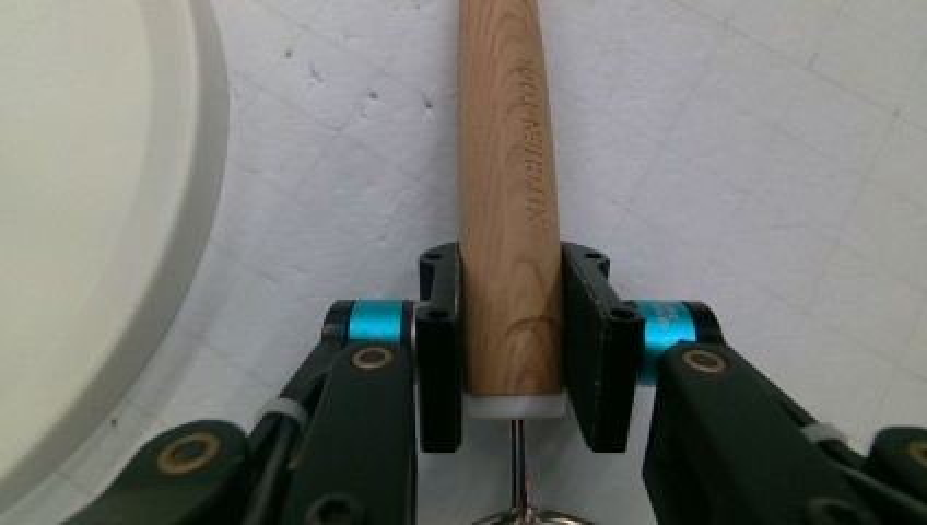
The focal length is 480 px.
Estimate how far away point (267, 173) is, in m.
0.117
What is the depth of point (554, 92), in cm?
12.1
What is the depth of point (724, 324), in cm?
11.2
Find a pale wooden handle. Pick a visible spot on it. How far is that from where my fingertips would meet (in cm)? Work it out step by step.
Where the fingertips would meet: pixel (504, 293), depth ≈ 11.4 cm
Pale wooden handle: pixel (510, 224), depth ≈ 8.4 cm
Forward = object depth − fingertip depth = 8.4 − 11.4 = -3.0 cm
Right of the fingertips ≈ -0.1 cm
Down from the fingertips ≈ -1.4 cm
Straight-line distance = √(forward² + right² + down²) = √((-3.0)² + (-0.1)² + (-1.4)²) = 3.3 cm
